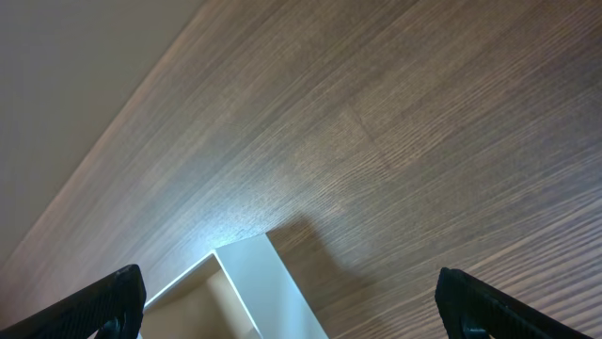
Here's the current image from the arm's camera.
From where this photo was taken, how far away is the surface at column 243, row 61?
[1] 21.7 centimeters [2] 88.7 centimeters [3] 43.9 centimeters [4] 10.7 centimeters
[3]

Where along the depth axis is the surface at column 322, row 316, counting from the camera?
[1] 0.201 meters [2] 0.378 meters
[2]

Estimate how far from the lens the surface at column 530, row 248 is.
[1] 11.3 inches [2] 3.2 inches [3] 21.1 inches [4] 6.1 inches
[1]

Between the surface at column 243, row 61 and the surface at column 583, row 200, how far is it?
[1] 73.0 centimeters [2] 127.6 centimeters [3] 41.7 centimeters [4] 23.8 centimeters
[3]

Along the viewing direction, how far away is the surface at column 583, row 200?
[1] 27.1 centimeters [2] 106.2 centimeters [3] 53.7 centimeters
[1]

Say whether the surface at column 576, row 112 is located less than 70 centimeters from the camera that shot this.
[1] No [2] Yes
[2]

